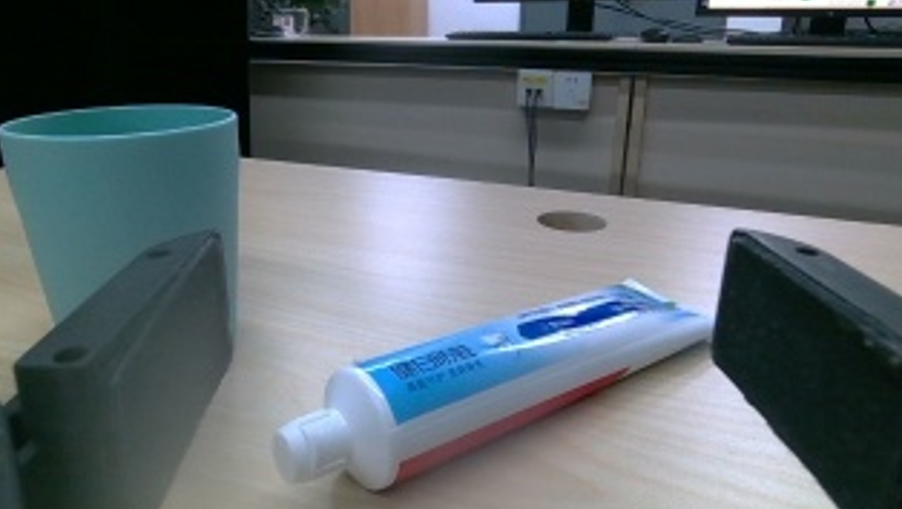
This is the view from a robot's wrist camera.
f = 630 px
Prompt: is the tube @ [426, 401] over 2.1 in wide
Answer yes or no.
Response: no

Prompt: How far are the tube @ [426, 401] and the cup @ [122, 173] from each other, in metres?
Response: It's about 0.126 m.

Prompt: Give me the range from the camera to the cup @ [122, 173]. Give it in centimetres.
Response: 21.0 cm from the camera.

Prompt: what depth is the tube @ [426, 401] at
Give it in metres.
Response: 0.184 m.

